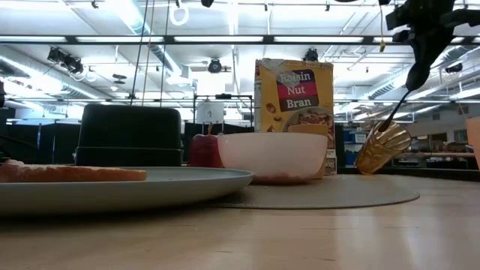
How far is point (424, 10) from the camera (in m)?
0.46
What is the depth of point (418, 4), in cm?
44.5
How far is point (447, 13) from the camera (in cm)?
40.8
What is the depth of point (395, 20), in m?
0.48
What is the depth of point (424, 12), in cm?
46.0
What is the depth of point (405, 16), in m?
0.46
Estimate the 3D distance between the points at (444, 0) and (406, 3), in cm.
7.0
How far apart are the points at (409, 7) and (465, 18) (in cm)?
8.7
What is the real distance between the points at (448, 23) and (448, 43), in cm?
8.6
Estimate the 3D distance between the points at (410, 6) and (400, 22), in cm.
3.1
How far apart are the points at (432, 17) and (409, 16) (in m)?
0.05
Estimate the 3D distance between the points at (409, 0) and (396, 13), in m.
0.03
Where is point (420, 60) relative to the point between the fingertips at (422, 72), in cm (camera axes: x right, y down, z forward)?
-0.5, -2.4, -0.1
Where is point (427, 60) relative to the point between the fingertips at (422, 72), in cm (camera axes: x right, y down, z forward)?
-0.2, -2.0, -1.7
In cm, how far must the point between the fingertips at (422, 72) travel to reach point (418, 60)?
2.6
